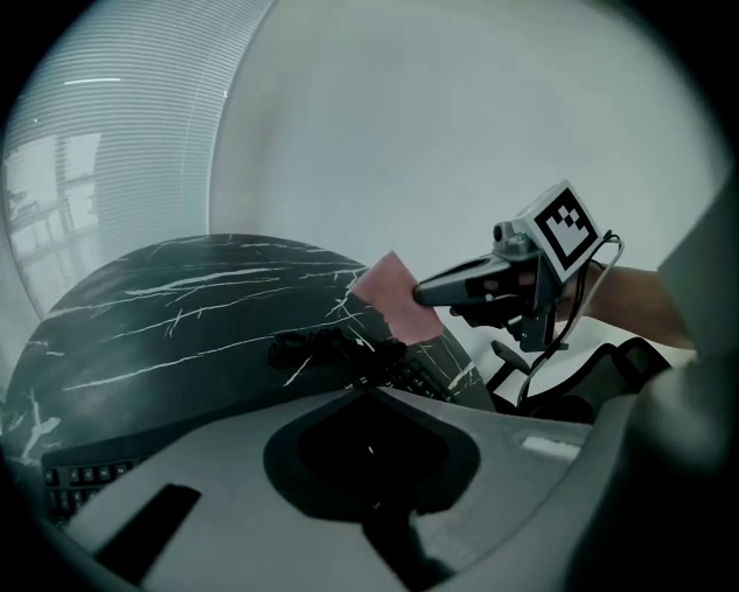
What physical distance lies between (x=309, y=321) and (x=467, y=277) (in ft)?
0.714

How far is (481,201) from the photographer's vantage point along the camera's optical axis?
49.1cm

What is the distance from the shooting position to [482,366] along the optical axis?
634mm

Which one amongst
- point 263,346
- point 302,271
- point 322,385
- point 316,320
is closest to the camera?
point 322,385

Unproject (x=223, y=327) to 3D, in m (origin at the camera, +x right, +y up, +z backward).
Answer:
(-0.191, -0.041, -0.190)

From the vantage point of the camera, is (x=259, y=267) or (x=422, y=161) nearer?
(x=259, y=267)

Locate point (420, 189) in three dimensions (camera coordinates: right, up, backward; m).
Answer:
(0.184, 0.380, -0.563)

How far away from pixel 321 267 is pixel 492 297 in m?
0.362

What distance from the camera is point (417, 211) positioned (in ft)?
1.952

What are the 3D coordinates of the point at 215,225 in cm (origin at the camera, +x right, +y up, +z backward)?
(-92.3, 42.4, -81.5)

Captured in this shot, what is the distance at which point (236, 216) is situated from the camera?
34.84 inches

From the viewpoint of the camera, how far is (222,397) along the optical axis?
4.96 inches

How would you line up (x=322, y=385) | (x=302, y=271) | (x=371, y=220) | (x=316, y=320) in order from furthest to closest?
(x=371, y=220), (x=302, y=271), (x=316, y=320), (x=322, y=385)

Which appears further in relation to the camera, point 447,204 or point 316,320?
point 447,204

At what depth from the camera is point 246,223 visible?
3.135 feet

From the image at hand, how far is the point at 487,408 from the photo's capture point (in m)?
0.211

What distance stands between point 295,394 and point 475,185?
712mm

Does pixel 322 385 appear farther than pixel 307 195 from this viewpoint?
No

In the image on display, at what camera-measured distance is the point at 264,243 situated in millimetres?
432

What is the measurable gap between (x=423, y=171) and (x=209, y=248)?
69.1cm

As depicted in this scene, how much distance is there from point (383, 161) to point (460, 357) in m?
0.699

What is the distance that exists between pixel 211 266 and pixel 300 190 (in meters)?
0.681

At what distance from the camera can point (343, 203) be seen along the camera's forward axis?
2.304 ft
